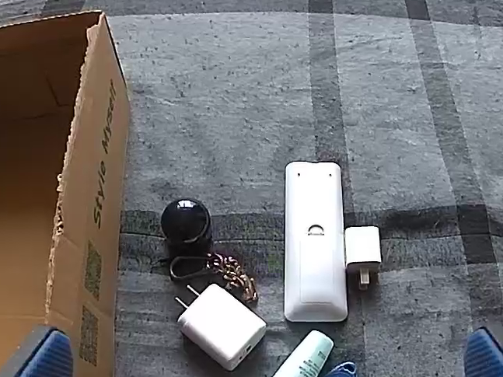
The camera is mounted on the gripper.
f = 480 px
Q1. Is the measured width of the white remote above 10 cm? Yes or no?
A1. No

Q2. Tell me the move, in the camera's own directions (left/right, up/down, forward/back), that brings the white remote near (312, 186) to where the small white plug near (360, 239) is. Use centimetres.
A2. Right by 3.4 cm, then down by 4.1 cm, then back by 3.1 cm

